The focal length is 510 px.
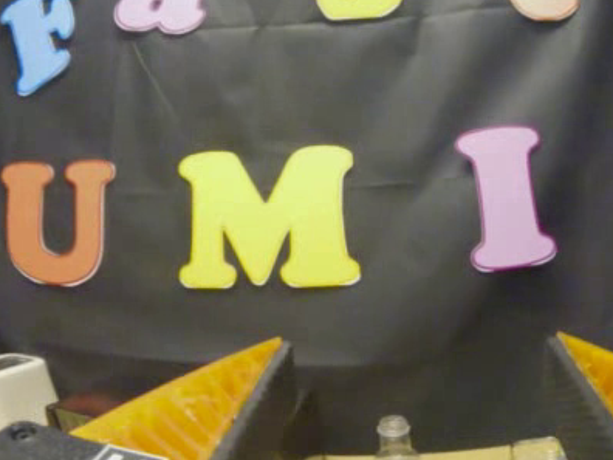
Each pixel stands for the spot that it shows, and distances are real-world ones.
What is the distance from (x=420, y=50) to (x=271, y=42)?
30.9 cm

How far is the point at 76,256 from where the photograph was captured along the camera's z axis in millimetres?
989

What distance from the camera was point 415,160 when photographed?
0.90 meters

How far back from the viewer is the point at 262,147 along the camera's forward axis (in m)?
0.96

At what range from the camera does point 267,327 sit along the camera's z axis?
3.064ft

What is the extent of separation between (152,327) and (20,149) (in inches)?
21.24

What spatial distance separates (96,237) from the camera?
98.7cm

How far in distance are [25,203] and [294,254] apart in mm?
625

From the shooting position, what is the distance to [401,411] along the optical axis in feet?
2.88

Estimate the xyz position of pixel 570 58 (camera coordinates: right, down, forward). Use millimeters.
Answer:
(515, -377, 830)

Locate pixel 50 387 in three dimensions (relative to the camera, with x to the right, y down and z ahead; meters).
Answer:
(-0.567, 0.403, 0.929)

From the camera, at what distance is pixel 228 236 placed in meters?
0.96

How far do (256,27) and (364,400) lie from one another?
2.859 feet

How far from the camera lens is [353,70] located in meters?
0.93

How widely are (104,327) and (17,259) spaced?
0.27 metres

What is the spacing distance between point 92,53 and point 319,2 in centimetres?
54.1

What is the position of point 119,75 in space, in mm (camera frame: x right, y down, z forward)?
(-428, -362, 1006)

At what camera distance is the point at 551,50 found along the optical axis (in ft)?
2.80
